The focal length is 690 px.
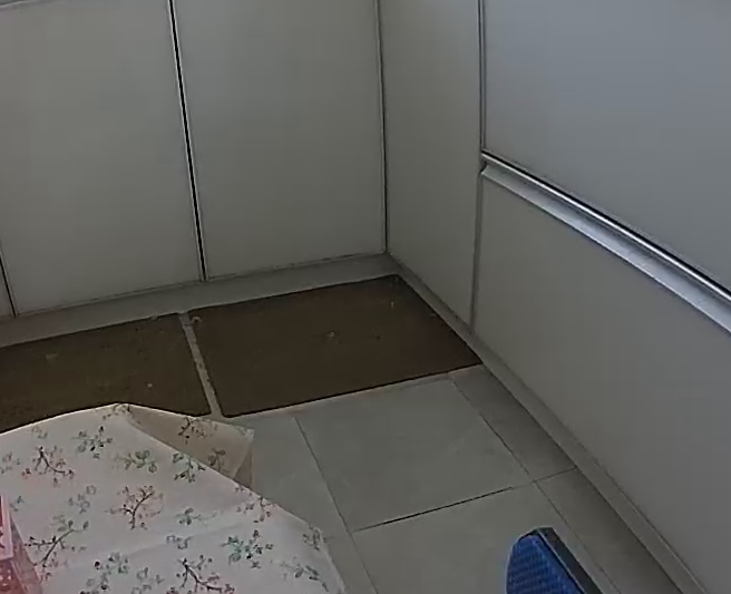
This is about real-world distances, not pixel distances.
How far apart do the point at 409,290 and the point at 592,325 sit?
69.9 cm

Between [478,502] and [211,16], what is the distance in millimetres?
950

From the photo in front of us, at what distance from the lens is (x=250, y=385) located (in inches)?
47.91

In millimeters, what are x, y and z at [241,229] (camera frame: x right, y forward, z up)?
(-251, 1387, 140)

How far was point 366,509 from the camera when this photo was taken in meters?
0.945

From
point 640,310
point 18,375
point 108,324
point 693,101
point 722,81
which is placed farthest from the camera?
point 108,324

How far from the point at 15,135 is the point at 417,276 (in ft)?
2.743

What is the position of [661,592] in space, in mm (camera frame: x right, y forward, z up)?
(409, 795, -373)

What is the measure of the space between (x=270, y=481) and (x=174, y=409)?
0.255 m

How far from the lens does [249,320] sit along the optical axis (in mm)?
1423

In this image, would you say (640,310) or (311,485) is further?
(311,485)

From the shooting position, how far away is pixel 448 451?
1.060 meters

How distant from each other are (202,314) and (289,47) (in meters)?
0.590

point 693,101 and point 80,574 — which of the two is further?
point 693,101

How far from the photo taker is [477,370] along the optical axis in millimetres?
1264

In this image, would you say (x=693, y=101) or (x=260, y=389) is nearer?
(x=693, y=101)

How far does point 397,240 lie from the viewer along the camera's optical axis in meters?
1.463

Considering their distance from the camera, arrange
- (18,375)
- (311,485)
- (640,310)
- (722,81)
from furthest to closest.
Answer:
(18,375), (311,485), (640,310), (722,81)

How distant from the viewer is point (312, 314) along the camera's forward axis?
144.3 cm

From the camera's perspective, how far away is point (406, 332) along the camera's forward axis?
4.525 feet

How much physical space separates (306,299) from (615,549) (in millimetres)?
872

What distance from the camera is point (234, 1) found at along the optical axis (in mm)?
1185

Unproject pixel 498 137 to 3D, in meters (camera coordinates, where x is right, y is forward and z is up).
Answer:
(0.205, 1.008, 0.238)
